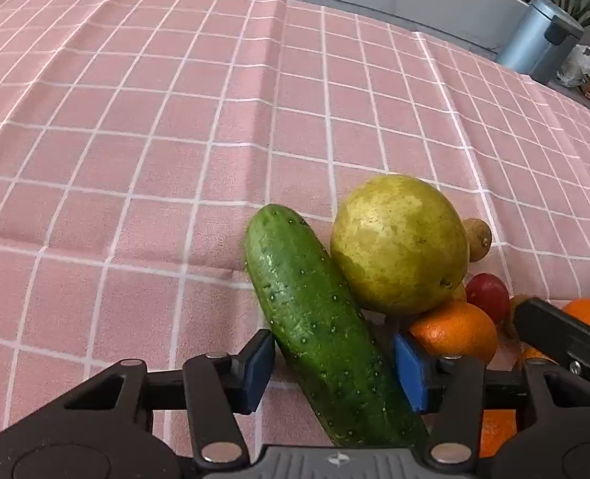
distance camera to pixel (x=129, y=182)	204 millimeters
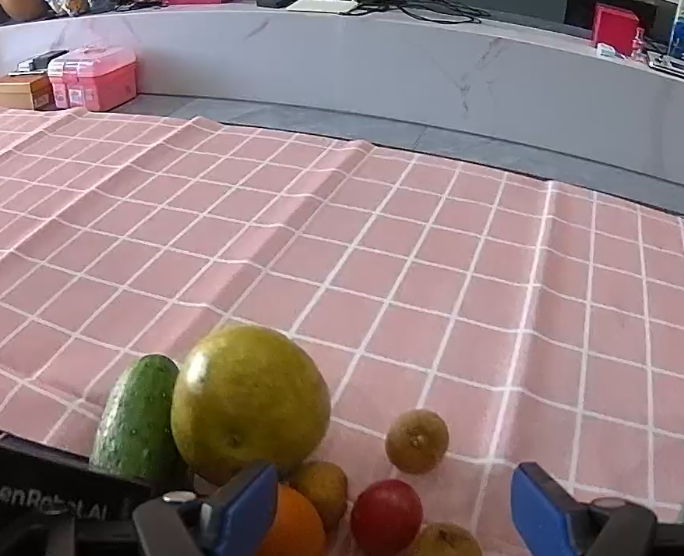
distance camera to pixel (x=430, y=404)	267 millimeters
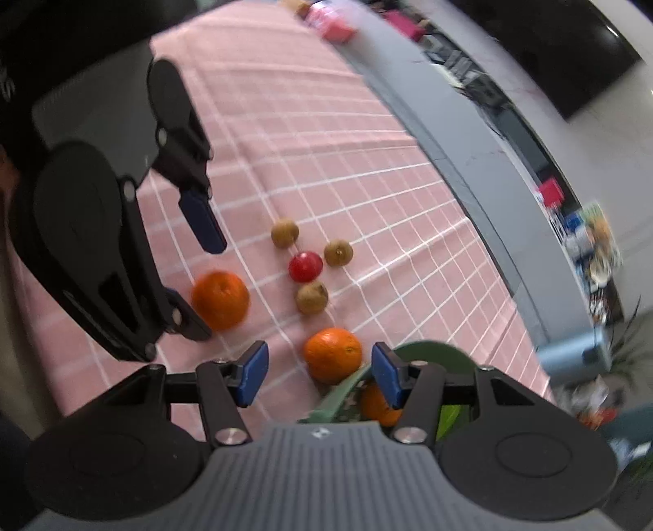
distance camera to pixel (x=473, y=198)	1467 millimeters
